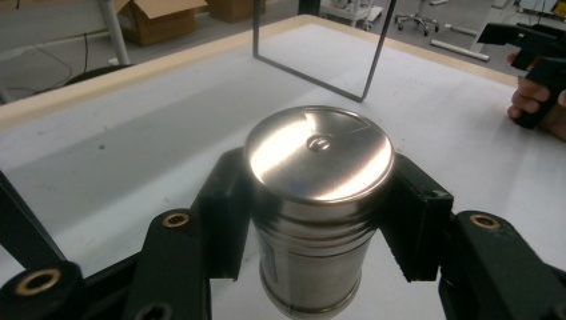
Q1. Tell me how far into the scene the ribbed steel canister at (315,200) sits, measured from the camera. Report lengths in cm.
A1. The ribbed steel canister at (315,200) sits about 5.9 centimeters away.

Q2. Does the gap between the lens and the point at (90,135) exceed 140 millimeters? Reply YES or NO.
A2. YES.

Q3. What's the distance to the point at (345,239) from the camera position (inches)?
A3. Depth: 2.6 inches.

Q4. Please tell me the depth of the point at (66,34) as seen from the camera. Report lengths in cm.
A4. Depth: 142.9 centimeters.

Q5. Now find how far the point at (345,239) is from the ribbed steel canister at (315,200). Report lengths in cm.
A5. Best guess: 1.5 centimeters.

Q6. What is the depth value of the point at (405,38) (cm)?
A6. 273.7 centimeters or so.

